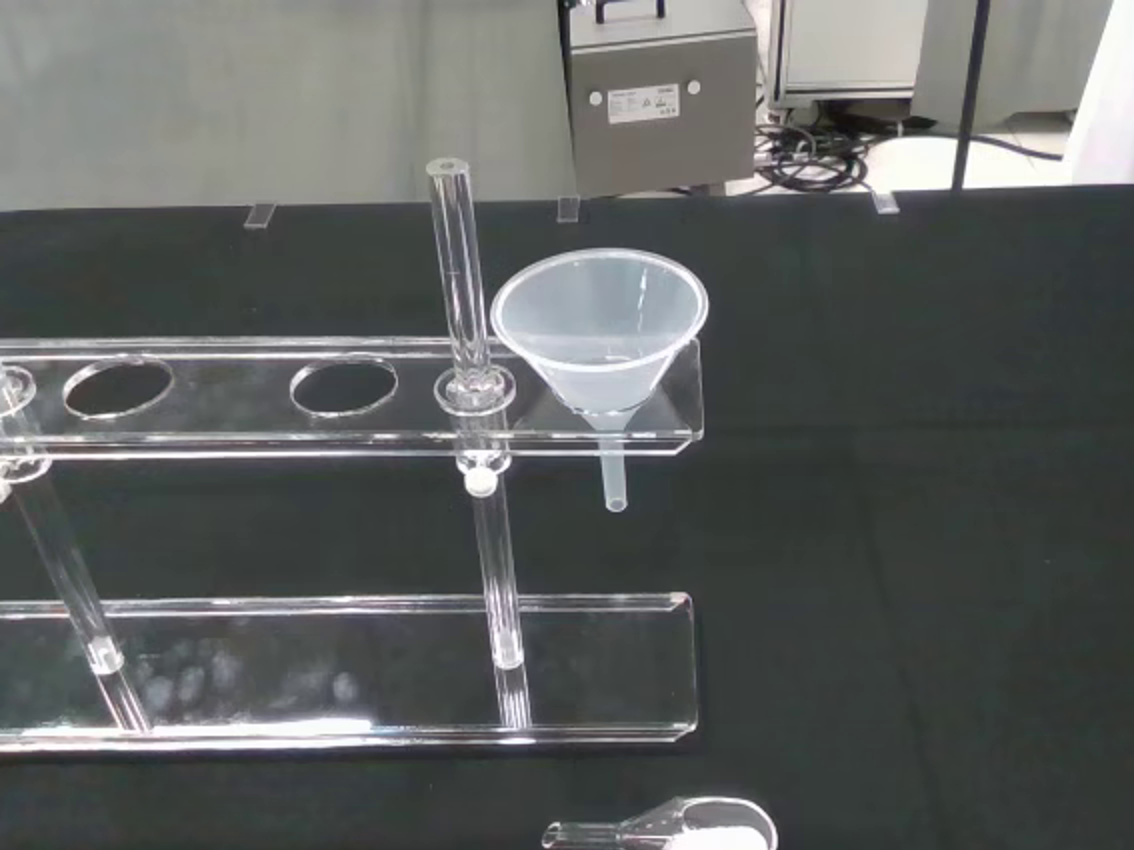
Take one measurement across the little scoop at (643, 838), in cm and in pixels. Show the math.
Physical size ≈ 10.8 cm
Opposite edges: (543, 838), (777, 838)
Apparent size = 777 - 543 = 234 px
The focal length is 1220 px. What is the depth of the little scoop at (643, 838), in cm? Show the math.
Distance from the camera = focal length × physical size / apparent size = 1220 × 10.8 / 234 = 56.3 cm
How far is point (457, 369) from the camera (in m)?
0.52
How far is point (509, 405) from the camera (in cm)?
52.0
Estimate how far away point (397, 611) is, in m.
0.68
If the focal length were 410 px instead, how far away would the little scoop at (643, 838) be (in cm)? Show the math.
Distance from the camera = focal length × physical size / apparent size = 410 × 10.8 / 234 = 18.9 cm
